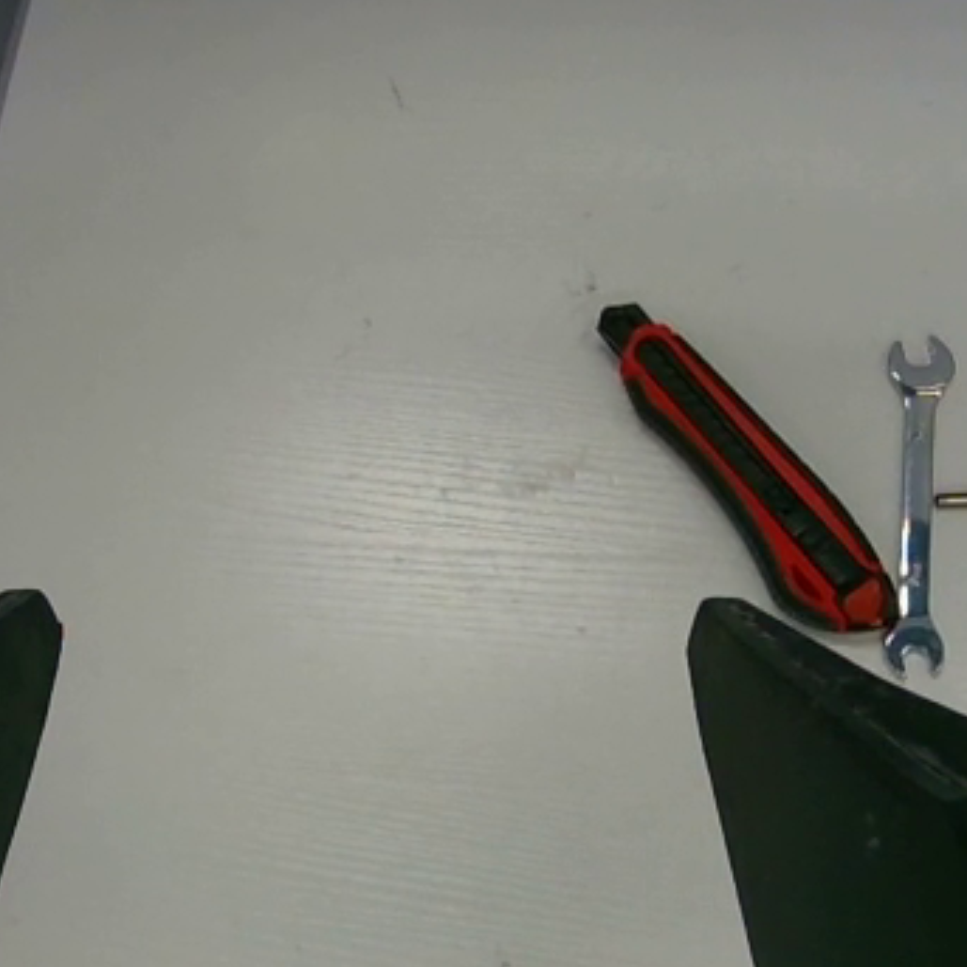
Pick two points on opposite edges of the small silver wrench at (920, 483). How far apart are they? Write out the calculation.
True size ≈ 11.7 cm
Edges: (919, 655), (921, 359)
Apparent size = √((921 − 919)² + (655 − 359)²) = 296 px
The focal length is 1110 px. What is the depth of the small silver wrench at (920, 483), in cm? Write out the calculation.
Distance from the camera = focal length × true size / apparent size = 1110 × 11.7 / 296 = 43.9 cm
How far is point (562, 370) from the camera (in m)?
0.453
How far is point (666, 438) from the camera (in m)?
0.438
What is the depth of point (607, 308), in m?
0.445
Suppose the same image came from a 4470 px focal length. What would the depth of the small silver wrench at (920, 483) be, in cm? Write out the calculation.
Distance from the camera = focal length × true size / apparent size = 4470 × 11.7 / 296 = 176.7 cm
